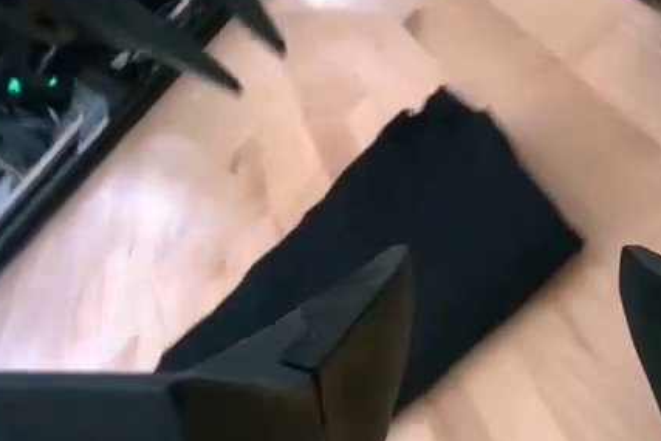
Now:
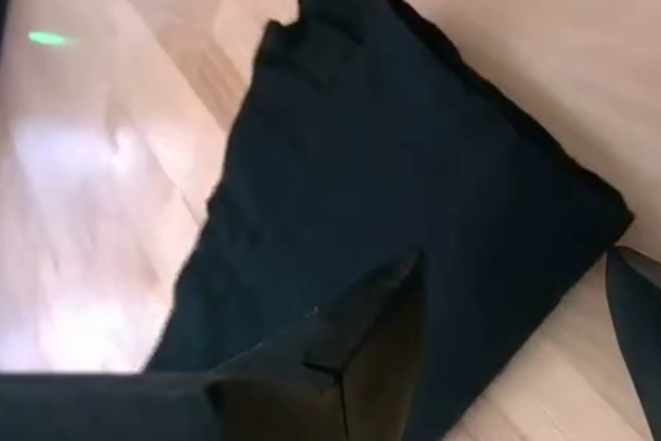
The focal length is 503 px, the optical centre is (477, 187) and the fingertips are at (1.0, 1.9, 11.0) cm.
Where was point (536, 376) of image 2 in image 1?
[493, 365]
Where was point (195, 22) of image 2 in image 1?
[338, 108]
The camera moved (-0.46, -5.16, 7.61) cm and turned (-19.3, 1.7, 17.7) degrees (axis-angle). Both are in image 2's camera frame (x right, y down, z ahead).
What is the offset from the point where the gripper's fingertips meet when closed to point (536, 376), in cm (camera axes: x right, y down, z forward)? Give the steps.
Match in image 1: (493, 365)
Lens distortion: small
Without the rotation = (493, 365) rotated by (19.3, -1.7, -17.7) degrees = (503, 181)
Shift in y = 181 - 376 = -195 px
Pixels from centre = 181 - 187 = -6 px
Depth = (focal length · move down - pixels from centre · move ahead) / shift = (503 · (-5.16) - (-6) · 7.61) / (-195) = (-2595.48 - (-45.66)) / (-195) = -2549.82 / (-195) = 13.1 cm
Right of the camera = (x - centre x) · depth / focal length = (536 - 477) · 13.1 / 503 = 1.5 cm
Down from the camera = (y - centre y) · depth / focal length = (376 - 187) · 13.1 / 503 = 4.9 cm
Offset = (right, down, depth) - fingertips = (1.5, 4.9, 13.1) - (1.0, 1.9, 11.0) = (0.5, 3.0, 2.1) cm
Is that point where the fingertips would close? no
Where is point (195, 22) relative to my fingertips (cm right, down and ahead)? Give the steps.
Match in image 1: (338, 108)
Lens distortion: small
Without the rotation = (338, 108) rotated by (19.3, -1.7, -17.7) degrees = (259, -25)
Shift in x = 259 - 195 = 64 px
Pixels from centre = 259 - 477 = -218 px
Depth = (focal length · move right - pixels from centre · move ahead) / shift = (503 · (-0.46) - (-218) · 7.61) / 64 = (-231.38 - (-1658.98)) / 64 = 1427.6 / 64 = 22.3 cm
Right of the camera ≈ -12.7 cm
Down from the camera ≈ -7.4 cm
Offset = (right, down, depth) - fingertips = (-12.7, -7.4, 22.3) - (1.0, 1.9, 11.0) = (-13.7, -9.3, 11.3) cm
Is that point where the fingertips would close? no
